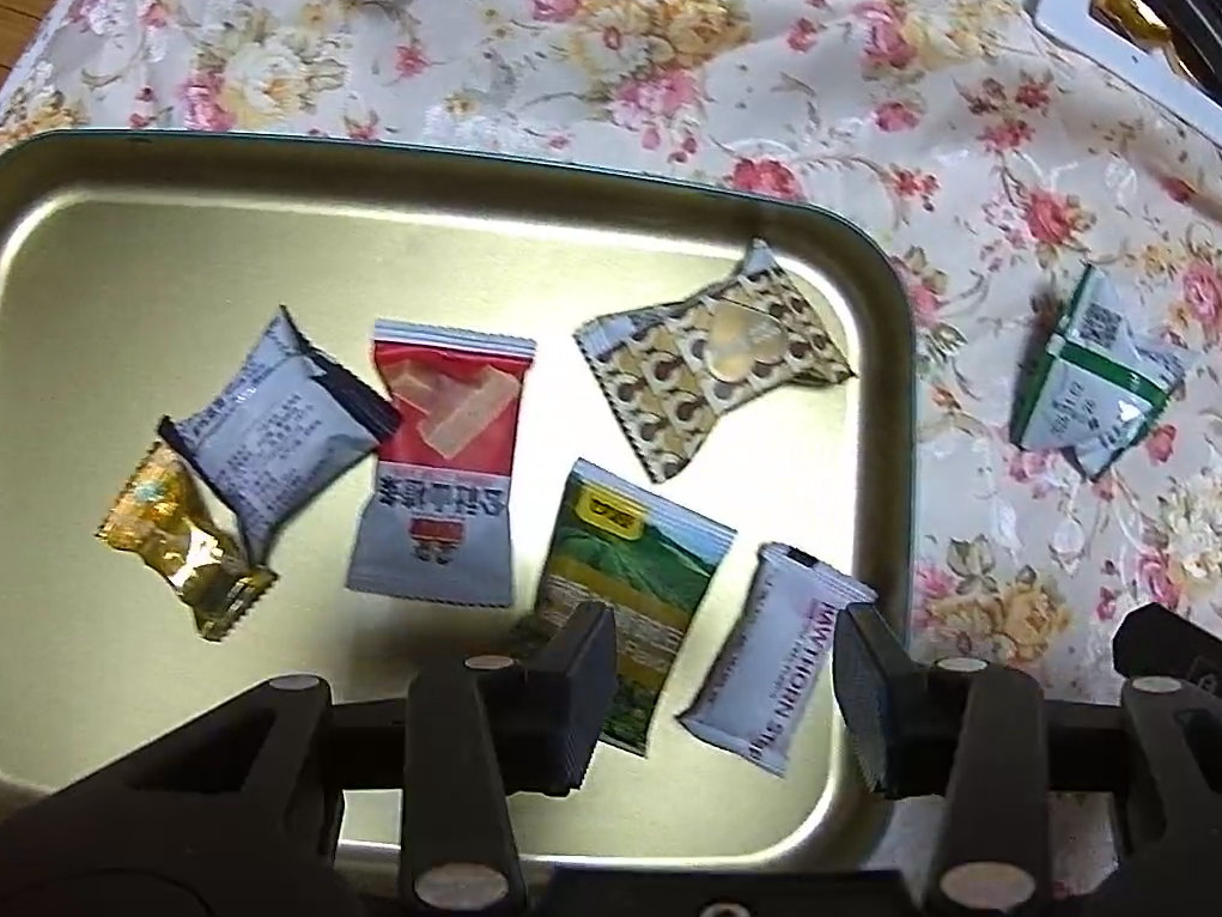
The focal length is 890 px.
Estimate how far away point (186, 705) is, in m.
0.215
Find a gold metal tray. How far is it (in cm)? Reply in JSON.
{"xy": [121, 257], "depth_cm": 22.9}
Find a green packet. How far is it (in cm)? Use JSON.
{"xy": [636, 581], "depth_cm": 24.6}
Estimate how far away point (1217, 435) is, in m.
0.312
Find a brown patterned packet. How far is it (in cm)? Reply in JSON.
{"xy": [719, 365], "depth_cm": 25.3}
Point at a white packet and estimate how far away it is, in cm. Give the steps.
Location: (779, 665)
Edge pixels: (728, 752), (823, 562)
Span in pixels = sqrt((823 - 728)^2 + (752 - 562)^2) = 212 px
Physical span: about 6.3 cm
Depth = focal length * physical span / span in pixels = 890 * 6.3 / 212 = 26.4 cm
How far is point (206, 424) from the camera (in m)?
0.212
